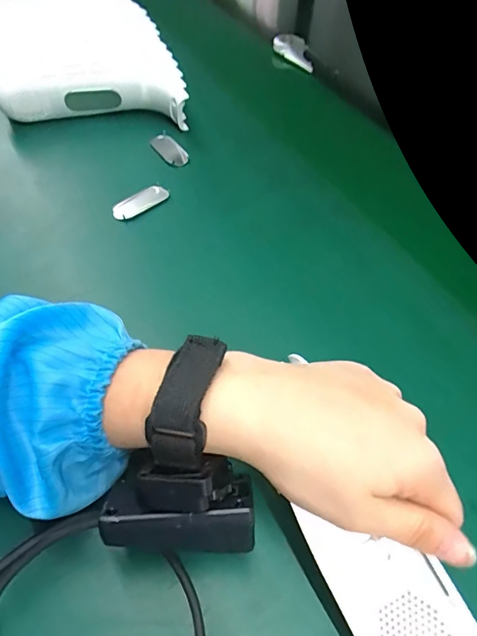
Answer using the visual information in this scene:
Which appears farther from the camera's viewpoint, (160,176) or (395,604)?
(160,176)

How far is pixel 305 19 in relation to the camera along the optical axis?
181.0 cm

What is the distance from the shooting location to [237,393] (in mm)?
194

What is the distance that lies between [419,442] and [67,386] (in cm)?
16.1

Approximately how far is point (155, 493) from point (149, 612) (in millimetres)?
78

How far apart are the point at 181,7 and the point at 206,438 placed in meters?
1.156

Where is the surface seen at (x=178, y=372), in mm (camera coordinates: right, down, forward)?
(-27, 25, 201)

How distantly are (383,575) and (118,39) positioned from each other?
737mm

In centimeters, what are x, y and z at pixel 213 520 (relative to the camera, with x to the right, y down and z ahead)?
(-1.1, 9.2, 20.1)

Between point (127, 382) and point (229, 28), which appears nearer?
point (127, 382)

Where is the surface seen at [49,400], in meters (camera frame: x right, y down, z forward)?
(-0.084, 0.037, 0.198)

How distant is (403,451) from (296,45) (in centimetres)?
64.7

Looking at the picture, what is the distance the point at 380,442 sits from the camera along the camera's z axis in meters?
0.197

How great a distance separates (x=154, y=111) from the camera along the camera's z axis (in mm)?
507

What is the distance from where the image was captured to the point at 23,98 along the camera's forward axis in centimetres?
47.7

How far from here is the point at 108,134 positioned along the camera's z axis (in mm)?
485

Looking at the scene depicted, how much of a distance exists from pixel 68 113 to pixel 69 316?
0.373 metres

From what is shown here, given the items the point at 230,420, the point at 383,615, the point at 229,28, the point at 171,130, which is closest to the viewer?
the point at 230,420

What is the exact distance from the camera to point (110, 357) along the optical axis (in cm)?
21.5

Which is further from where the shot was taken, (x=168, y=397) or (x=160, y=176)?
(x=160, y=176)

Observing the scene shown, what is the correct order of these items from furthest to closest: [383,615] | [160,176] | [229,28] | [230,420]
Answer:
[229,28]
[160,176]
[383,615]
[230,420]

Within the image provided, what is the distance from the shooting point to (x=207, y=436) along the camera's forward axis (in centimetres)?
19.4

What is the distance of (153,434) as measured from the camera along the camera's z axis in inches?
7.83
